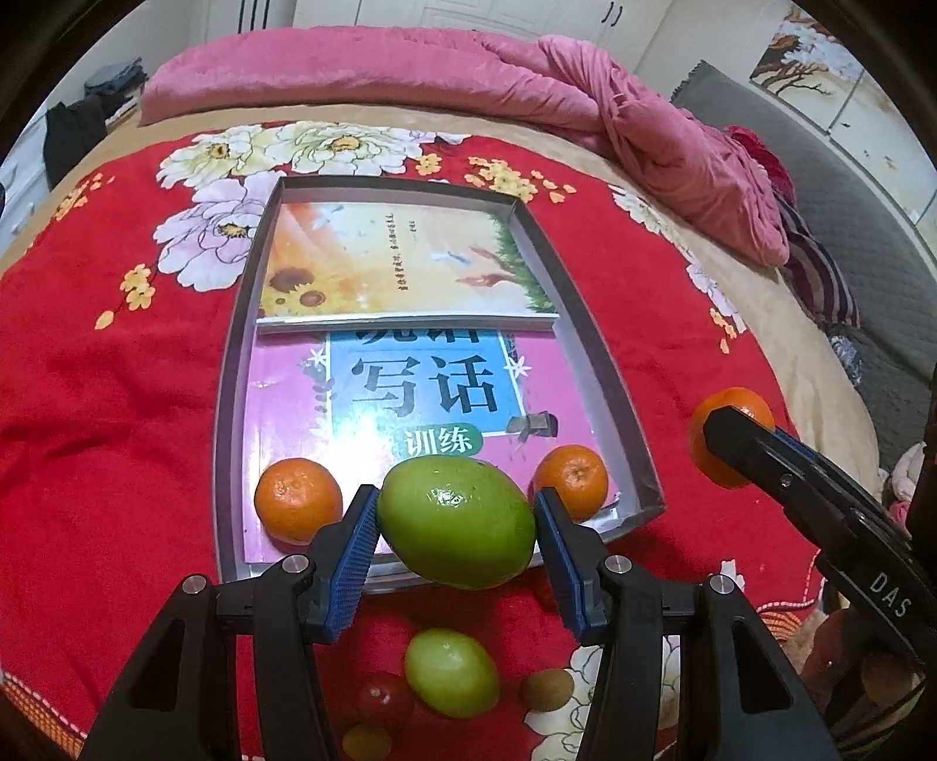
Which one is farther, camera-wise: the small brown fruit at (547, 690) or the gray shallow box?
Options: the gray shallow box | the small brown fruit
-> the gray shallow box
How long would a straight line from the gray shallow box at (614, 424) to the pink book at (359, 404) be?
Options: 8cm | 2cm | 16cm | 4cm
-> 16cm
